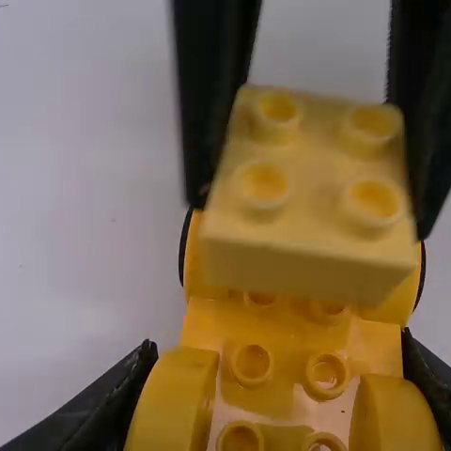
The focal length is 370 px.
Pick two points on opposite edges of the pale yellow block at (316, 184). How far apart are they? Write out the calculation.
Real size ≈ 3.9 cm
Opposite edges: (303, 296), (327, 95)
Apparent size = √((327 - 303)² + (296 - 95)²) = 202 px
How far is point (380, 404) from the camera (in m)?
0.068
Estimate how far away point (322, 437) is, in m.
0.075
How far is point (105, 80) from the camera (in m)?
0.164
